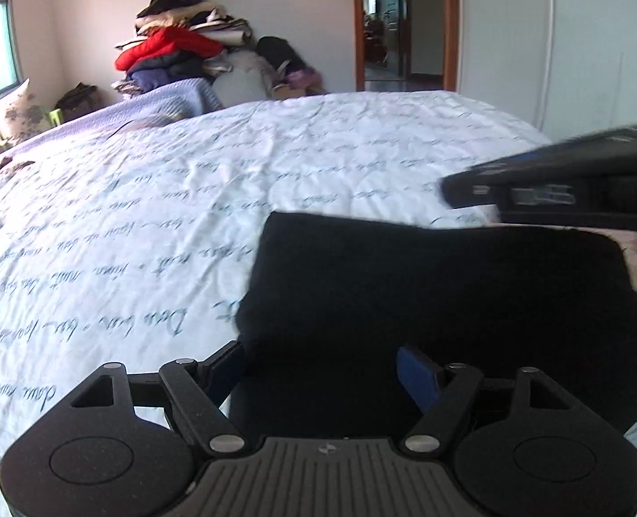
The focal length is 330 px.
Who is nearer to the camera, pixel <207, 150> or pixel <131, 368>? pixel <131, 368>
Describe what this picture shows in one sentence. A black gripper is held over a bed beside a dark piece of fabric, with a heap of clothes and a doorway in the background.
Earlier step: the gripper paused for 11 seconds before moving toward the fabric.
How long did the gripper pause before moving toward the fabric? It paused for 11 seconds.
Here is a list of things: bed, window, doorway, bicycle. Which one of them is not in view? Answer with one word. Bicycle
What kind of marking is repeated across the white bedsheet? Blue cursive writing
